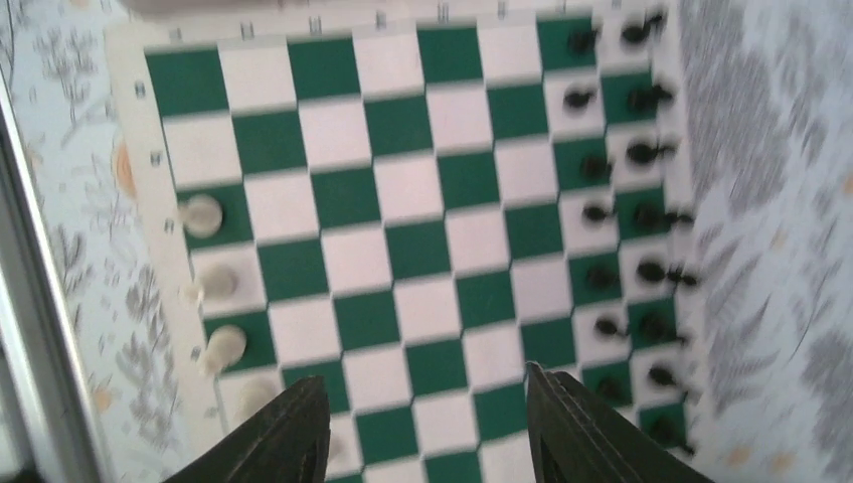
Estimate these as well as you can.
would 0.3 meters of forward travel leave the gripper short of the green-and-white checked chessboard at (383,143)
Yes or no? No
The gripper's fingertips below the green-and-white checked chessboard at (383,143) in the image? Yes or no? Yes.
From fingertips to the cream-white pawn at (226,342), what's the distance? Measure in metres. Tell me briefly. 0.184 meters, roughly.
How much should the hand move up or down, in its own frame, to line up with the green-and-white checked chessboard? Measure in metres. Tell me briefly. Approximately 0.017 meters up.
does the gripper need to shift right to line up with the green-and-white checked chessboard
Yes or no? No
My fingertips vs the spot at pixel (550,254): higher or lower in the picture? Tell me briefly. In the picture, the fingertips appear lower than the spot at pixel (550,254).
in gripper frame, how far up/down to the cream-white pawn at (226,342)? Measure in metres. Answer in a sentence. Move the gripper 0.080 meters down.
